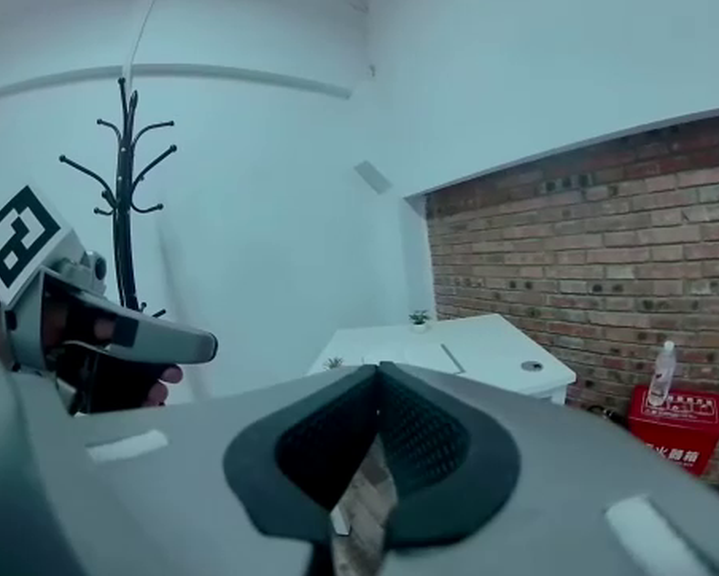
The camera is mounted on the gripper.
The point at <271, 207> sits 110.1 centimetres from the camera.
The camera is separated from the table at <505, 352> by 73.1 centimetres.
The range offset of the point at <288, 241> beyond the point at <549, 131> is 59.5 centimetres.
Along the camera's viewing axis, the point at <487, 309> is 113.8 centimetres out.
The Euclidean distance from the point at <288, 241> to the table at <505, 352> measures 104.6 centimetres.
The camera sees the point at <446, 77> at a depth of 81.9 centimetres.
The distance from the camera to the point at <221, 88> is 88.2 centimetres.
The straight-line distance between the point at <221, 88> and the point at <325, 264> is 109.9 centimetres.
